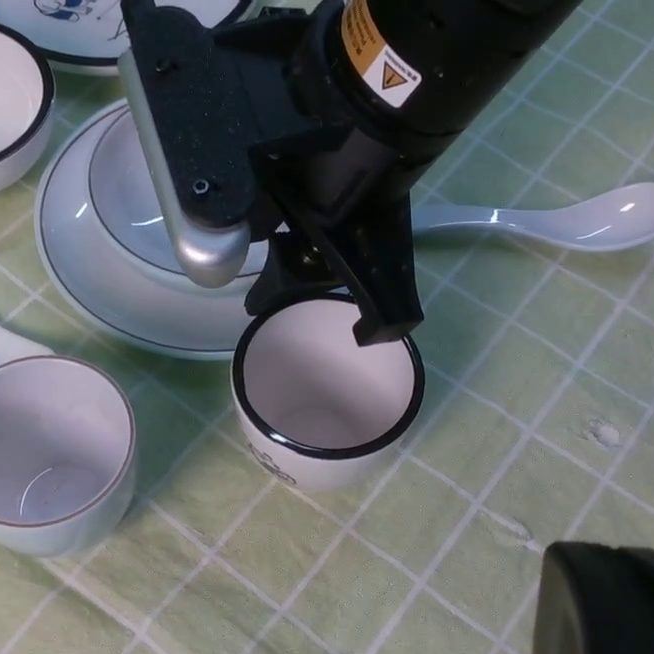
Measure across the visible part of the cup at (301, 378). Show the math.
Real size ≈ 7.5 cm
Opposite edges: (242, 337), (395, 444)
Size in the image = √((395 − 242)² + (444 − 337)²) = 187 px
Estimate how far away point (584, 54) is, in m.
0.573
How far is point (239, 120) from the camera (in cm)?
27.7
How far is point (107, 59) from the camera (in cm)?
51.9
